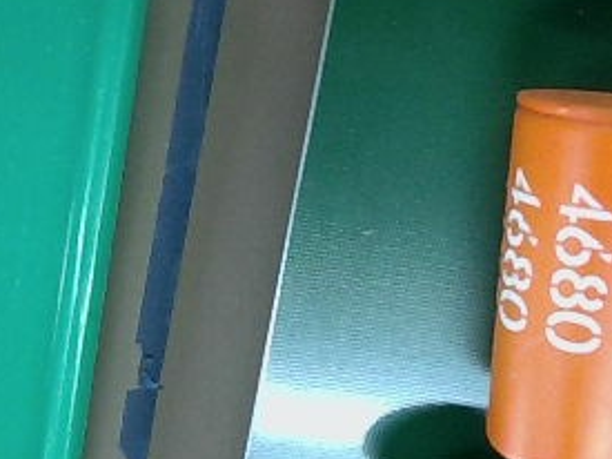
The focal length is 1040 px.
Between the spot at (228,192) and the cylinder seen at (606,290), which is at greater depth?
spot at (228,192)

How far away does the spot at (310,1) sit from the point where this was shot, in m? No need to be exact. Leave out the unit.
0.31

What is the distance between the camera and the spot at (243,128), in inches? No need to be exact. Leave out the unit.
13

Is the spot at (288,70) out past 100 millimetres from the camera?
Yes

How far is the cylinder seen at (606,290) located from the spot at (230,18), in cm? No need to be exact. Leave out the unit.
16

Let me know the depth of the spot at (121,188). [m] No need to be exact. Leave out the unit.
0.33

